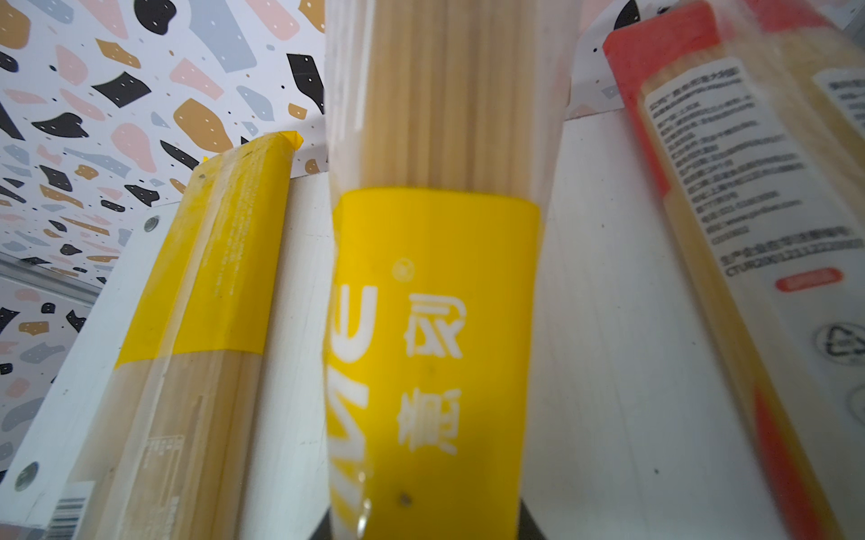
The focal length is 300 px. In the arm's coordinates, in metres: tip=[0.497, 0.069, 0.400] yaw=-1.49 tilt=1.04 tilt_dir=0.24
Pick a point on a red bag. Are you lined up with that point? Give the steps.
Red bag: at (730, 224)
Where the gripper would land if lowered straight down: (448, 448)
Gap right in the picture: about 0.109 m
Gap up in the picture: about 0.063 m
Picture right, in the arm's axes = (cos(yaw), sin(yaw)) = (cos(-1.49), sin(-1.49)) = (0.081, -0.997)
Picture up, in the arm's axes = (-sin(yaw), cos(yaw)) = (0.997, 0.081)
Move = gap right * picture right + gap up * picture up = 0.109 * (0.081, -0.997) + 0.063 * (0.997, 0.081) = (0.072, -0.104) m
Goal = tip + move = (0.497, 0.069) + (0.072, -0.104) = (0.569, -0.035) m
Length of the move = sqrt(0.072^2 + (-0.104)^2) = 0.126 m
Lined up (within 0.02 m)? 0.126 >= 0.02, so no
